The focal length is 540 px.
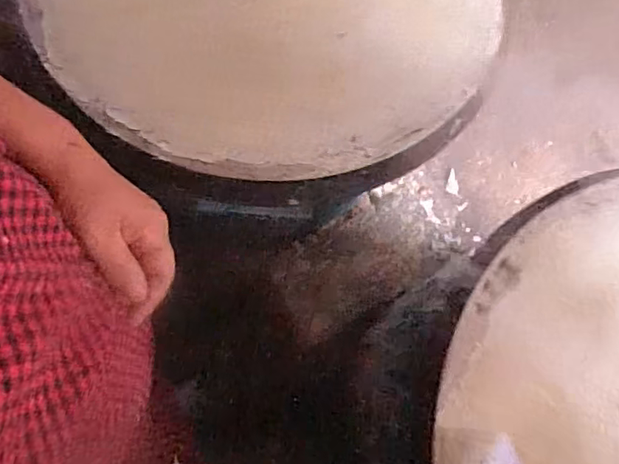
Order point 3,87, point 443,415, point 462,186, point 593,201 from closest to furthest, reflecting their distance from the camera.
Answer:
point 3,87
point 443,415
point 593,201
point 462,186

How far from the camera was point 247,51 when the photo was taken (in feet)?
2.107

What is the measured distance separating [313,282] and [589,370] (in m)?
0.674

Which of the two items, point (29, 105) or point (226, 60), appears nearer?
point (29, 105)

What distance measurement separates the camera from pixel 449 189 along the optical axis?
137.5 centimetres

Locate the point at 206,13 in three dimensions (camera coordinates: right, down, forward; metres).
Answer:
(-0.131, -0.280, 0.656)

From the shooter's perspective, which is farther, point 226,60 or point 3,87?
point 226,60

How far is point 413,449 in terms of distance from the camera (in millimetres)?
785

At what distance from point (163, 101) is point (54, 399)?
402 millimetres

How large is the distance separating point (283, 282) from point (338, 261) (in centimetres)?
12.3

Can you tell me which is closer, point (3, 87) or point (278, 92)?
point (3, 87)

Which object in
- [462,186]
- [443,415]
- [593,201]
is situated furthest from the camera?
[462,186]

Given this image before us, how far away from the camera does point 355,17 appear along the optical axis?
642 millimetres

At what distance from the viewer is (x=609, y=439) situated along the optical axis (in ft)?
1.798

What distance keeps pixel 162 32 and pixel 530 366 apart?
0.552 metres

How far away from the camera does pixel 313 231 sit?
3.803ft

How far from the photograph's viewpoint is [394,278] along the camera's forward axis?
1.155 m

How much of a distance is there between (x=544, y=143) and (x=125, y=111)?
1170mm

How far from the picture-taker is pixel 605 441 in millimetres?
549

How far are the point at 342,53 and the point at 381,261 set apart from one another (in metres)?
0.604

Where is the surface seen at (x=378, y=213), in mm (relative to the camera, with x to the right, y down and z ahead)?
(150, -48, 1179)

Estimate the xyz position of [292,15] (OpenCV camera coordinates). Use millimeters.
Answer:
(-21, -274, 648)

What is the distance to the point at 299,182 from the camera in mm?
607
